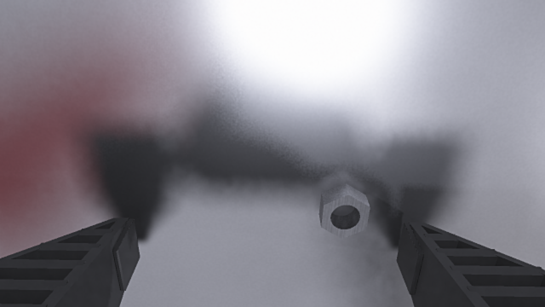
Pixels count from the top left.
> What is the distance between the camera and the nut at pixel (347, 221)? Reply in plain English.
From where the picture was taken, the nut at pixel (347, 221) is about 0.119 metres away.
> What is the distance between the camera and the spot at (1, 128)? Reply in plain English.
From where the picture was taken, the spot at (1, 128) is about 0.111 metres away.
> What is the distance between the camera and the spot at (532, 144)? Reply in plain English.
From where the picture was taken, the spot at (532, 144) is about 0.111 metres away.
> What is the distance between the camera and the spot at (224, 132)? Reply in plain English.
From where the picture was taken, the spot at (224, 132) is about 0.111 metres away.
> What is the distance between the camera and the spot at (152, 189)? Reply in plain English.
From where the picture was taken, the spot at (152, 189) is about 0.119 metres away.
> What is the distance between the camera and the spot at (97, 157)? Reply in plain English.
From where the picture was taken, the spot at (97, 157) is about 0.115 metres away.
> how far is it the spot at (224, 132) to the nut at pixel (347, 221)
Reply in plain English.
Straight-line distance, the spot at (224, 132) to the nut at pixel (347, 221): 0.044 metres.
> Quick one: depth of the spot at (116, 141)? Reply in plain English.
The spot at (116, 141) sits 0.112 metres from the camera.
